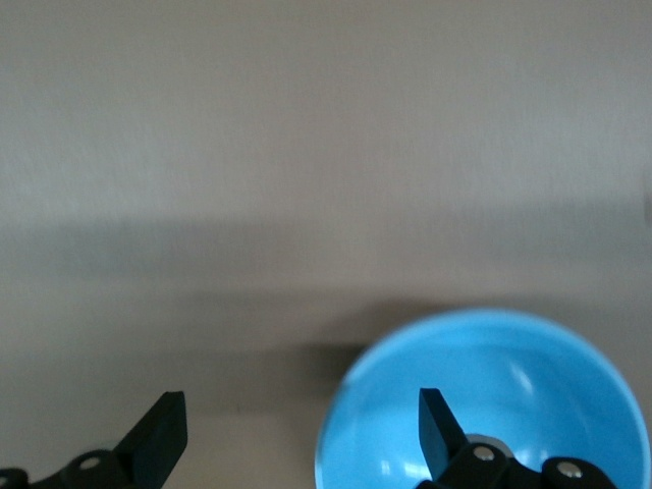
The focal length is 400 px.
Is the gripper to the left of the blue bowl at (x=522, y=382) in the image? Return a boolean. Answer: True
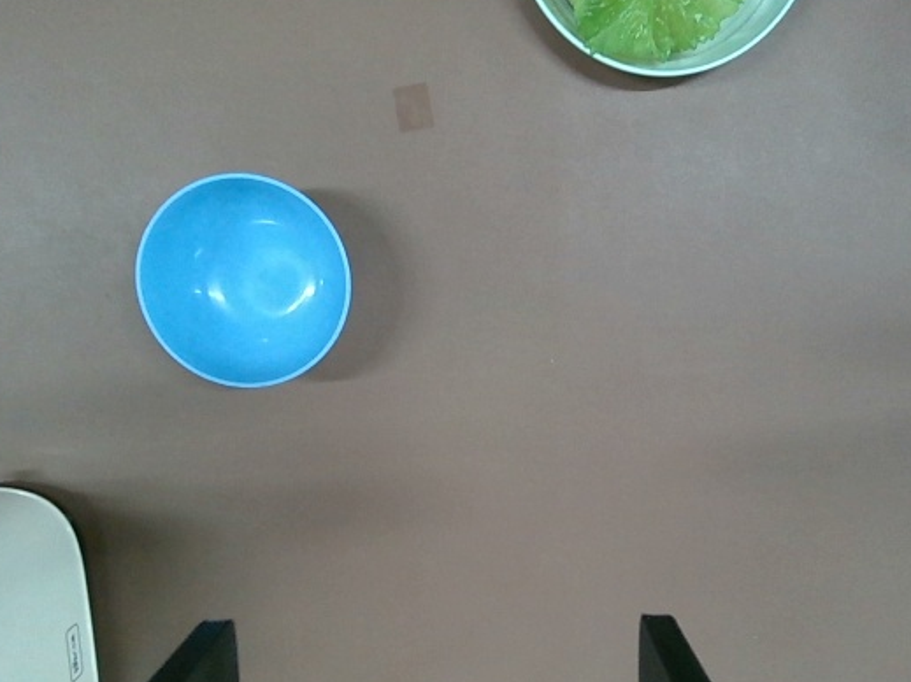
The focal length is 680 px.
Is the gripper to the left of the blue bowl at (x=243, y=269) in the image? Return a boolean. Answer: False
